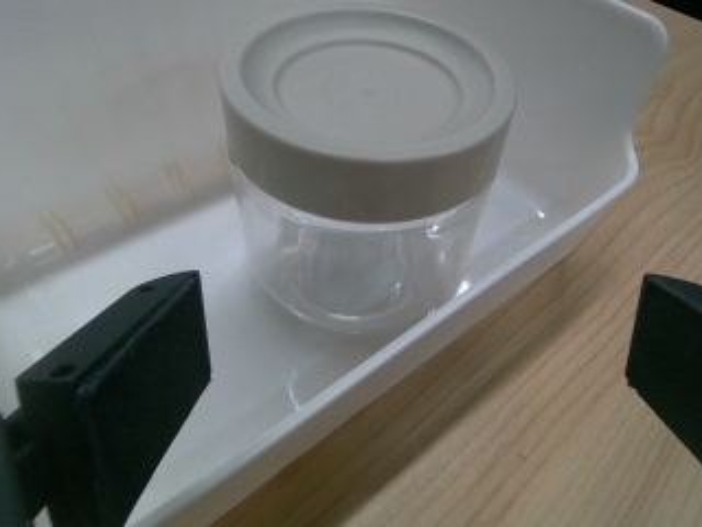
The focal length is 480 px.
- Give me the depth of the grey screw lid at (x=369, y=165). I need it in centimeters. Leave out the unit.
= 10.3
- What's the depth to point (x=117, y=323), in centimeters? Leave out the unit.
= 7.4
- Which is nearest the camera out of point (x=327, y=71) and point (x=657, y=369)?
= point (x=657, y=369)
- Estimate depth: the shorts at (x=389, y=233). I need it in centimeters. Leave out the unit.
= Shorts not visible
